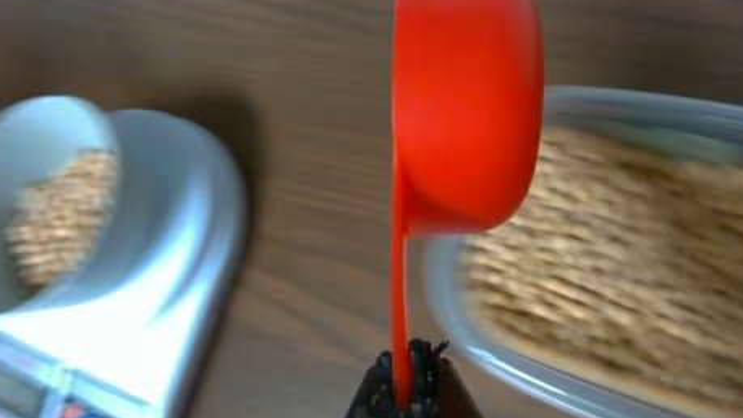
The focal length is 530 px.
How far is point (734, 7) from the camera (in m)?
0.275
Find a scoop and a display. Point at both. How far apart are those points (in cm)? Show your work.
Scoop: at (468, 28), depth: about 10.3 cm
Display: at (10, 391), depth: about 32.0 cm
Gap across the image: about 29.0 cm
Depth gap = 32.0 - 10.3 = 21.7 cm
Straight-line distance = sqrt(gap across the image^2 + depth gap^2) = sqrt(29.0^2 + 21.7^2) = 36.2 cm
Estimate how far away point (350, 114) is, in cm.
32.7
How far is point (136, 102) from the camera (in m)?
0.386
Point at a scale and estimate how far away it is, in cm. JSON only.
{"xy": [80, 373], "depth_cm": 30.4}
